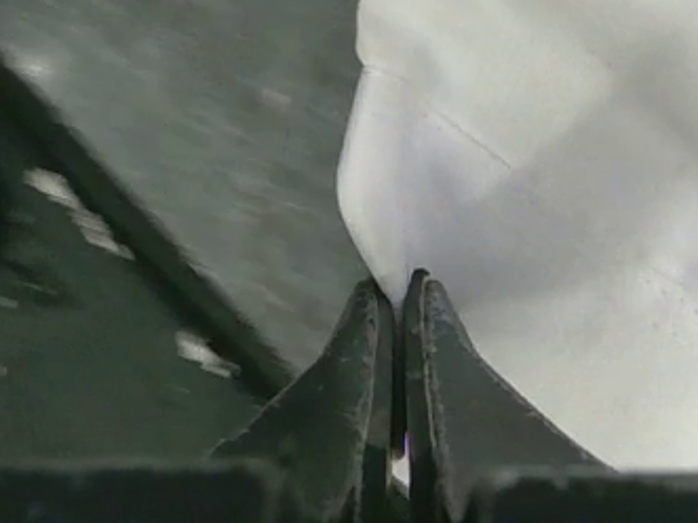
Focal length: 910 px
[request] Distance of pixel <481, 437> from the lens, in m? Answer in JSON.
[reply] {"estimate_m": 0.084}
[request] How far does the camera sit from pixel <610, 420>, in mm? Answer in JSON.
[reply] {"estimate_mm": 156}
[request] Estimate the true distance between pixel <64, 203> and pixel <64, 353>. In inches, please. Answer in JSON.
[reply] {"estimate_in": 1.0}
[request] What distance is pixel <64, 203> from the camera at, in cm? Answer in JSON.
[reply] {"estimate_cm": 14.9}
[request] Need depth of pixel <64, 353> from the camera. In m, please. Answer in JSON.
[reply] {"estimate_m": 0.155}
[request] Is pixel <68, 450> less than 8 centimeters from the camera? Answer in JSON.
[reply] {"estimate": false}
